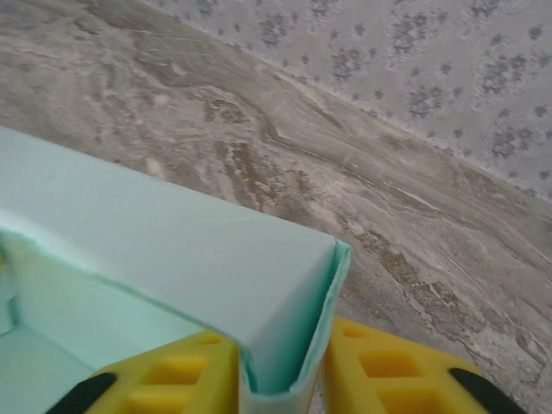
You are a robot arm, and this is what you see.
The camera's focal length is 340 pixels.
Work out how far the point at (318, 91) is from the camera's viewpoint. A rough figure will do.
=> Looks like 46 cm.
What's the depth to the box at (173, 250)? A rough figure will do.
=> Roughly 8 cm from the viewpoint.
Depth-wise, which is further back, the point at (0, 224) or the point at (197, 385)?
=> The more distant is the point at (0, 224).
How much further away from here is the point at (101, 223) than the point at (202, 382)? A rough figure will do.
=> Something like 3 cm.
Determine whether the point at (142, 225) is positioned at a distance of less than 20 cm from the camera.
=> Yep.
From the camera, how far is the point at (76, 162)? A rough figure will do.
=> Somewhere near 11 cm.
